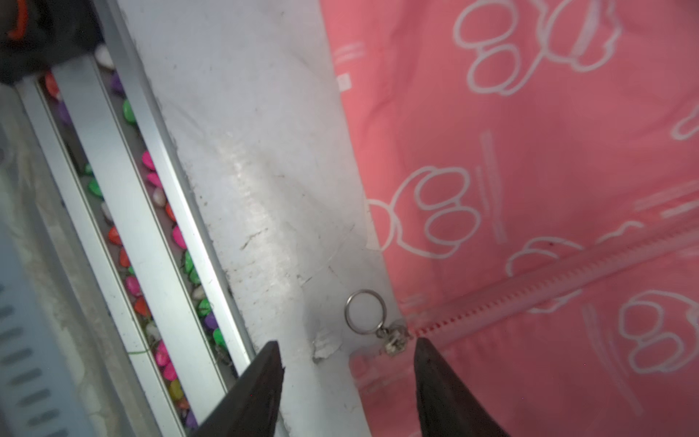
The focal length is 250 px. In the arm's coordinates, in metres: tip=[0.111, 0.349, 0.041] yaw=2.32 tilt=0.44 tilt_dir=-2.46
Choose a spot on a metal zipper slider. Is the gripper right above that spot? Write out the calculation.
Metal zipper slider: pixel (395, 340)
Spot straight below the gripper: (345, 321)
Error right in the picture ≈ 0.025 m
Error up in the picture ≈ -0.008 m
Picture right, in the arm's axes = (cos(yaw), sin(yaw)) = (cos(2.32), sin(2.32)) = (-0.681, 0.732)
Picture up, in the arm's axes = (-sin(yaw), cos(yaw)) = (-0.732, -0.681)
Move = error right * picture right + error up * picture up = 0.025 * (-0.681, 0.732) + (-0.008) * (-0.732, -0.681) = (-0.011, 0.024) m
Goal = tip + move = (0.111, 0.349) + (-0.011, 0.024) = (0.100, 0.373) m
Length of the move = sqrt((-0.011)^2 + 0.024^2) = 0.026 m
Lined up (within 0.02 m)? 0.026 >= 0.02, so no
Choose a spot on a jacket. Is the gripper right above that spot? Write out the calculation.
Jacket: pixel (529, 169)
Spot straight below the gripper: (345, 321)
Error right in the picture ≈ 0.087 m
Error up in the picture ≈ 0.071 m
Picture right, in the arm's axes = (cos(yaw), sin(yaw)) = (cos(2.32), sin(2.32)) = (-0.681, 0.732)
Picture up, in the arm's axes = (-sin(yaw), cos(yaw)) = (-0.732, -0.681)
Move = error right * picture right + error up * picture up = 0.087 * (-0.681, 0.732) + 0.071 * (-0.732, -0.681) = (-0.111, 0.015) m
Goal = tip + move = (0.111, 0.349) + (-0.111, 0.015) = (0.000, 0.364) m
Length of the move = sqrt((-0.111)^2 + 0.015^2) = 0.112 m
Lined up (within 0.02 m)? 0.112 >= 0.02, so no
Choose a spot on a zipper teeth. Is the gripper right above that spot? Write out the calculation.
Zipper teeth: pixel (548, 279)
Spot straight below the gripper: (345, 321)
Error right in the picture ≈ 0.102 m
Error up in the picture ≈ 0.021 m
Picture right, in the arm's axes = (cos(yaw), sin(yaw)) = (cos(2.32), sin(2.32)) = (-0.681, 0.732)
Picture up, in the arm's axes = (-sin(yaw), cos(yaw)) = (-0.732, -0.681)
Move = error right * picture right + error up * picture up = 0.102 * (-0.681, 0.732) + 0.021 * (-0.732, -0.681) = (-0.085, 0.060) m
Goal = tip + move = (0.111, 0.349) + (-0.085, 0.060) = (0.026, 0.409) m
Length of the move = sqrt((-0.085)^2 + 0.060^2) = 0.104 m
Lined up (within 0.02 m)? 0.104 >= 0.02, so no
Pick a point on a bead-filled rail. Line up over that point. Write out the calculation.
Bead-filled rail: pixel (151, 212)
Spot straight below the gripper: (345, 321)
Error right in the picture ≈ -0.093 m
Error up in the picture ≈ 0.051 m
Picture right, in the arm's axes = (cos(yaw), sin(yaw)) = (cos(2.32), sin(2.32)) = (-0.681, 0.732)
Picture up, in the arm's axes = (-sin(yaw), cos(yaw)) = (-0.732, -0.681)
Move = error right * picture right + error up * picture up = -0.093 * (-0.681, 0.732) + 0.051 * (-0.732, -0.681) = (0.026, -0.103) m
Goal = tip + move = (0.111, 0.349) + (0.026, -0.103) = (0.137, 0.246) m
Length of the move = sqrt(0.026^2 + (-0.103)^2) = 0.106 m
Lined up before the move (within 0.02 m)? 0.106 >= 0.02, so no
